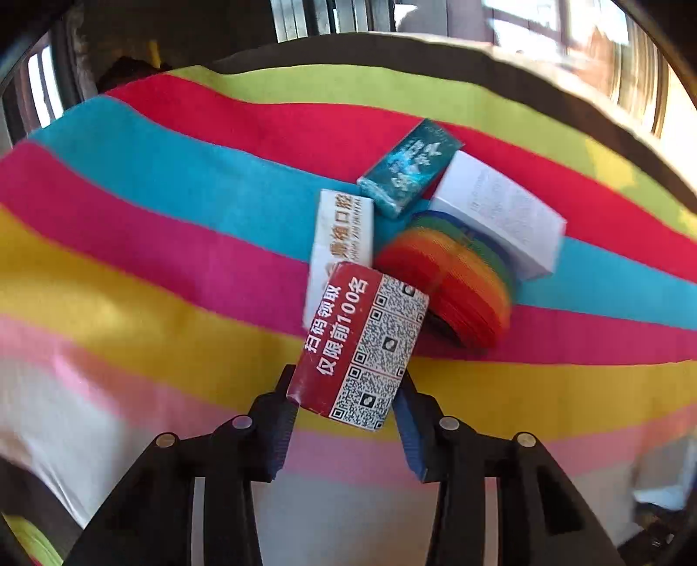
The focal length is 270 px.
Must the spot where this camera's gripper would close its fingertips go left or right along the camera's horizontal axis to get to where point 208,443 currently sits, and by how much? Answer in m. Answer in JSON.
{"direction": "left", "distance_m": 0.042}

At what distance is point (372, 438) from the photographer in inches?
4.75

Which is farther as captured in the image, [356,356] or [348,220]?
[348,220]

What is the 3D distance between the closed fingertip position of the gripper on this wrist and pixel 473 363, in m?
0.07

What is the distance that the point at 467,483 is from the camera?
0.05m

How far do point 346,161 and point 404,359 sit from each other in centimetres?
14.6

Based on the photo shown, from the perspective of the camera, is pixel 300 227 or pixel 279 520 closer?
pixel 279 520

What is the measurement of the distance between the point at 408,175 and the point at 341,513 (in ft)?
0.64

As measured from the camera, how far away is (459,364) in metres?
0.14

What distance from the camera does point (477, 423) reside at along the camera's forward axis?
0.395ft

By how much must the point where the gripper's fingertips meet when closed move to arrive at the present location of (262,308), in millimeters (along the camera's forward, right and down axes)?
(12, -45, -28)

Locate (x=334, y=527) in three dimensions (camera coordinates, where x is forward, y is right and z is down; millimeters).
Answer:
(94, -5, 112)

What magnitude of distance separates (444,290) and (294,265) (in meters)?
0.08

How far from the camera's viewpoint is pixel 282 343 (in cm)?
13.8

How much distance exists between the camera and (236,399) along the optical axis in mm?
117

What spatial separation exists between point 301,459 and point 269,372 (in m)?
0.05

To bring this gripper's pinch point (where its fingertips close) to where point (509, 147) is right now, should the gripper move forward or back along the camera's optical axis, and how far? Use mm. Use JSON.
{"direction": "forward", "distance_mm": 43}

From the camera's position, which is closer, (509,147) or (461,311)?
(461,311)

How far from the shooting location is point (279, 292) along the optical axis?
146mm

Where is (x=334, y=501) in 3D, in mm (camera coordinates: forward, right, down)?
(103, -5, 100)

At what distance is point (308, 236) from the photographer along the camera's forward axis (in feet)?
0.52

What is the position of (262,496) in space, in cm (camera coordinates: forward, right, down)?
(10.3, -4.2, 10.1)

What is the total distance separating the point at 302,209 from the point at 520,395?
175 mm

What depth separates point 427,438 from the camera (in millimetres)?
72

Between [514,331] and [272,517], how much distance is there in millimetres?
172
